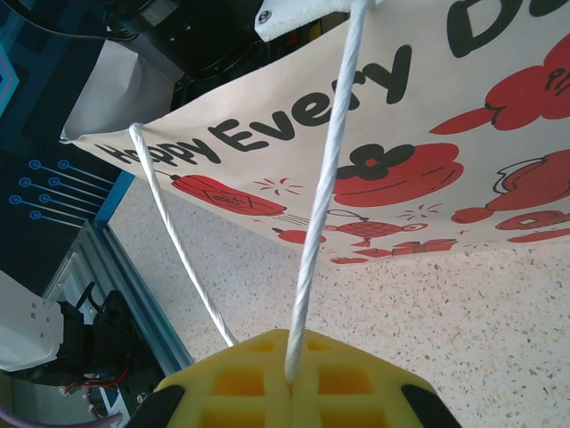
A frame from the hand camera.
<question>How far apart, point to point, are the surface at (510,140) and the surface at (498,98)?</question>
<answer>2.6 cm</answer>
<question>Between the surface at (247,348) and the surface at (124,50), how far is it?</question>
<answer>18.1 cm</answer>
<question>Which is nearer in depth, the surface at (181,263) or the surface at (498,98)?</question>
<answer>the surface at (498,98)</answer>
<question>20 cm: is the surface at (247,348) farther than that from the camera? Reply YES or NO.</question>
<answer>NO</answer>
<question>Checking: how far is the surface at (124,50) from my camera right now?</question>
<answer>18.8 cm</answer>
<question>From the camera's point of view, is the surface at (510,140) or the surface at (394,52) farther away?</question>
<answer>the surface at (510,140)</answer>
<question>Find the real distance, not the image one, between the surface at (145,363) and the surface at (181,263).</question>
<answer>14.1 cm</answer>
